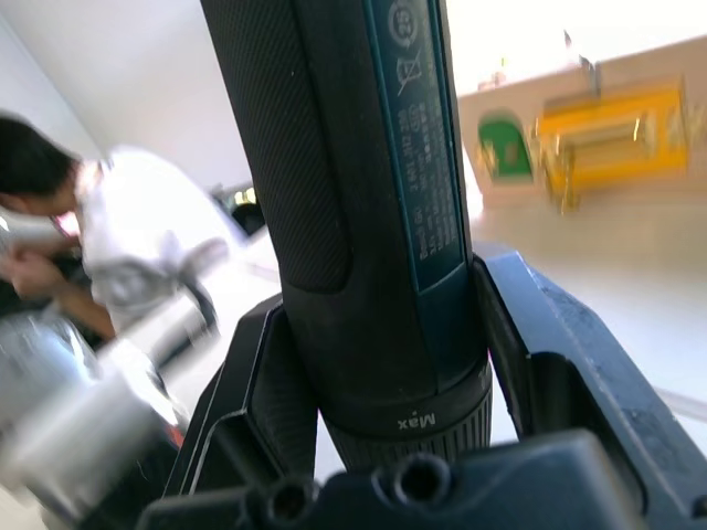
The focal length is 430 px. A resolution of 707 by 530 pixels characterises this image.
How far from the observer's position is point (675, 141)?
13.08 inches

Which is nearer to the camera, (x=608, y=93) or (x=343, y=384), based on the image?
(x=343, y=384)

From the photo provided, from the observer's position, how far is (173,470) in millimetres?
58

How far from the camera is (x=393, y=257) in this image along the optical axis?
0.206 feet

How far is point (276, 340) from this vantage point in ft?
0.242

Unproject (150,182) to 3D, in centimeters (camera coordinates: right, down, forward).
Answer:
(-48.6, -18.9, 103.1)

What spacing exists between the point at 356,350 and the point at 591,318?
36 mm

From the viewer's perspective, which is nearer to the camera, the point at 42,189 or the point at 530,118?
the point at 530,118

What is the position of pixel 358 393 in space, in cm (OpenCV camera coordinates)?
(0.1, 2.3, 7.6)

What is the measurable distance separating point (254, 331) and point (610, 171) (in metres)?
0.399

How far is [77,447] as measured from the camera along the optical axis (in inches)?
5.07

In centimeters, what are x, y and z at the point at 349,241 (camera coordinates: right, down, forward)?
(-0.1, -0.3, 6.2)

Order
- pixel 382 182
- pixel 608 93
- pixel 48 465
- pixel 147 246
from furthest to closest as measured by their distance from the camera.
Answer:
pixel 147 246, pixel 608 93, pixel 48 465, pixel 382 182

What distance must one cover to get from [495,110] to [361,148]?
396 mm

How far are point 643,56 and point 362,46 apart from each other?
0.353 m

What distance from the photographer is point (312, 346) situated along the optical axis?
0.247ft

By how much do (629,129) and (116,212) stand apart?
3.110ft

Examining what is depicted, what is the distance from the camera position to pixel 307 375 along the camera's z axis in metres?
0.083

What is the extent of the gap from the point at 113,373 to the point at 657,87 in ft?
1.281

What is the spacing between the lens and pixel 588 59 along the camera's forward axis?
33.3 cm

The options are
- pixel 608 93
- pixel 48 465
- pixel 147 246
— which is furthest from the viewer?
pixel 147 246

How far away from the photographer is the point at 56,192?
3.130 feet

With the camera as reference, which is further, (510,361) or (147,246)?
(147,246)
